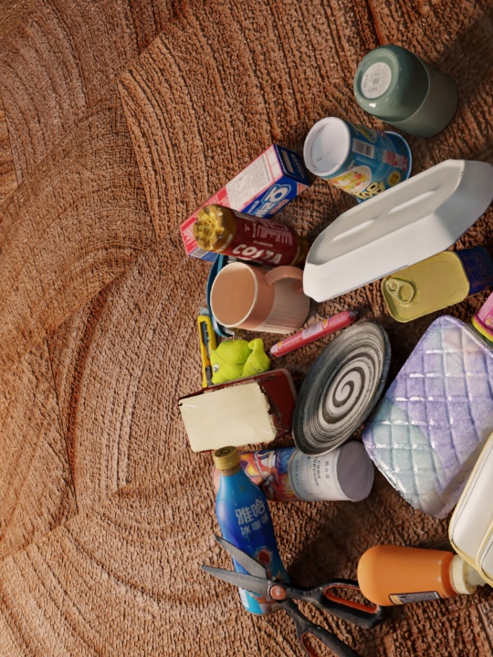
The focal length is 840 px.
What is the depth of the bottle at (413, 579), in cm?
91.2
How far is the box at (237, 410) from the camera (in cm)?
110.2
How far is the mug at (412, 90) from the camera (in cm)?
98.0
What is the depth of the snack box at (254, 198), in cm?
116.7
